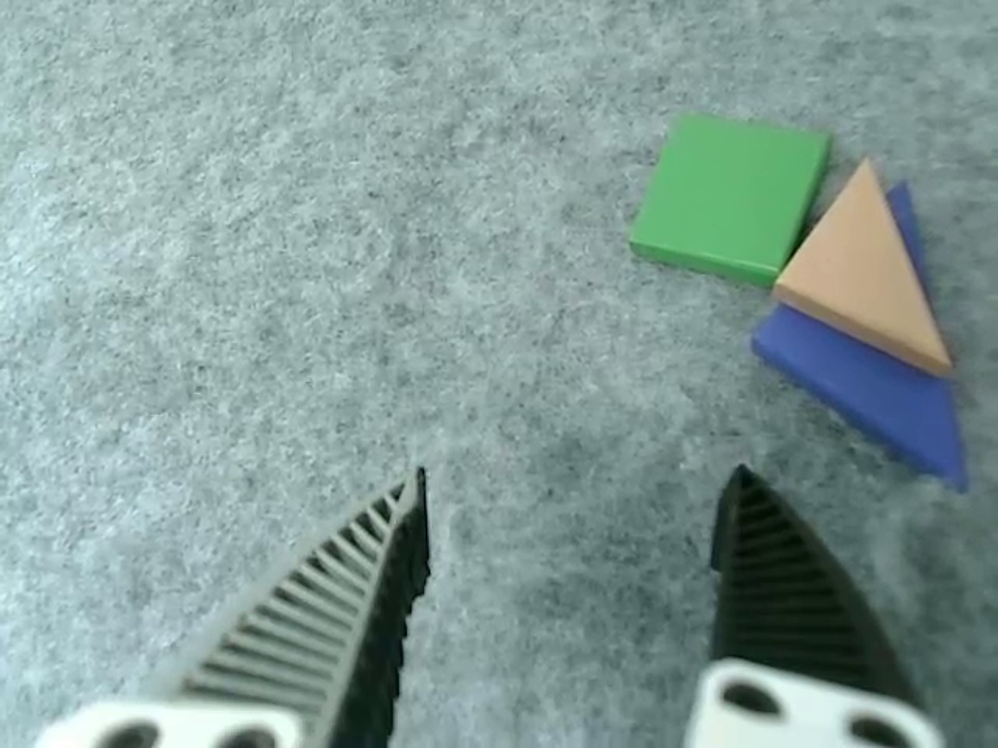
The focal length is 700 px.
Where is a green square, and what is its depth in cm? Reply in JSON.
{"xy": [729, 195], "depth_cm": 16.3}
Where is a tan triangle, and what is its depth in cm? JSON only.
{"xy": [850, 276], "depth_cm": 14.2}
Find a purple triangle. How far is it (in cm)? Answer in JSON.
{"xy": [889, 398], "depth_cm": 13.9}
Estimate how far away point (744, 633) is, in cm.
8.4
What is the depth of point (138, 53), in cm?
25.8
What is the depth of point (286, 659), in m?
0.082
